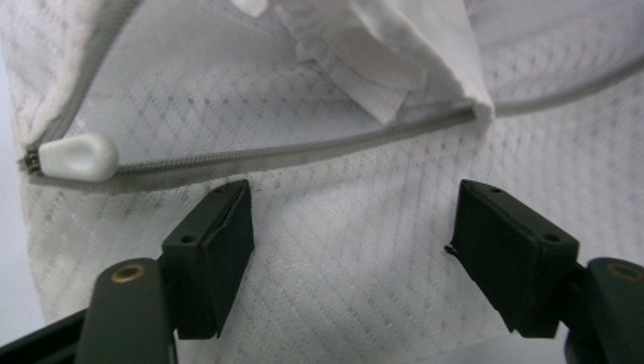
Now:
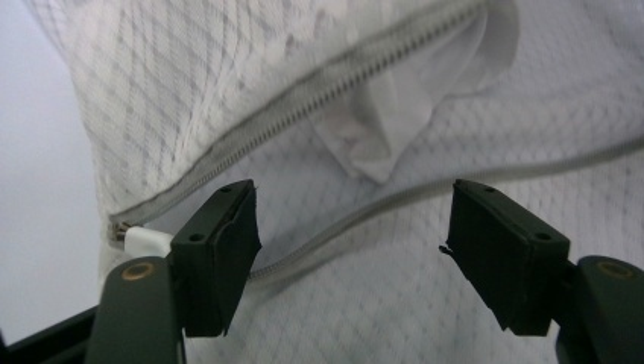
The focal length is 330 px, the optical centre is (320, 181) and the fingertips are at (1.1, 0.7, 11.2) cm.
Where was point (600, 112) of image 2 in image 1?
[579, 47]
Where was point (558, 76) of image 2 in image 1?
[548, 5]
